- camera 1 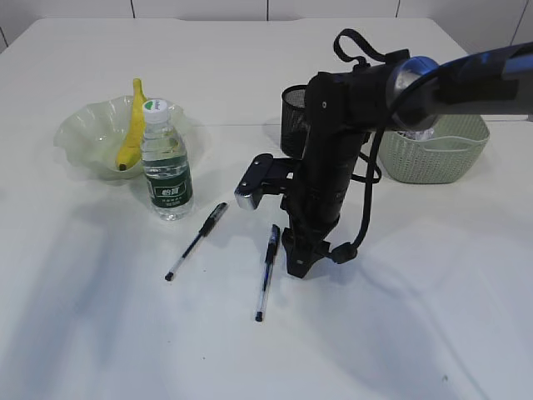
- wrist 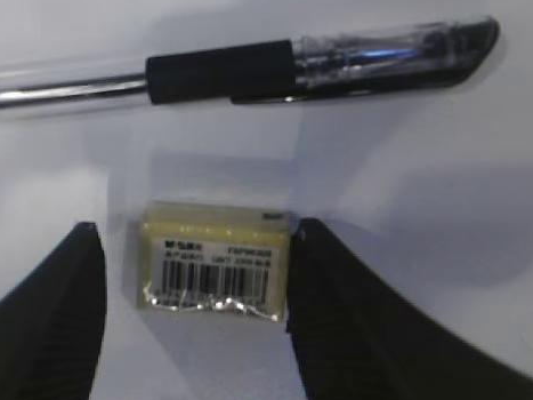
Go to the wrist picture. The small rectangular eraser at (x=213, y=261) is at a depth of 117mm.
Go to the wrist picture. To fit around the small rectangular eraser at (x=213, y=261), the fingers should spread 22mm.
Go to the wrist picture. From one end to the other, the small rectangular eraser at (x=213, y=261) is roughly 31mm.
